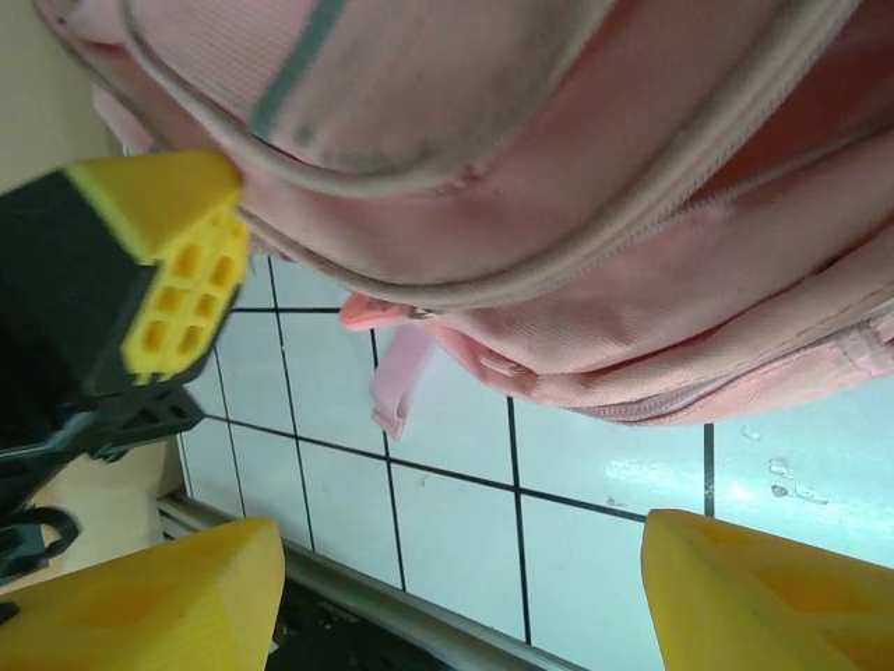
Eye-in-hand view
camera to the strap at (401, 364) distance pls
Use metres. Roughly is fine.
Answer:
Roughly 0.34 m
Where does the strap at (401, 364) sit, left or right, with respect to the gripper?
Answer:
Left
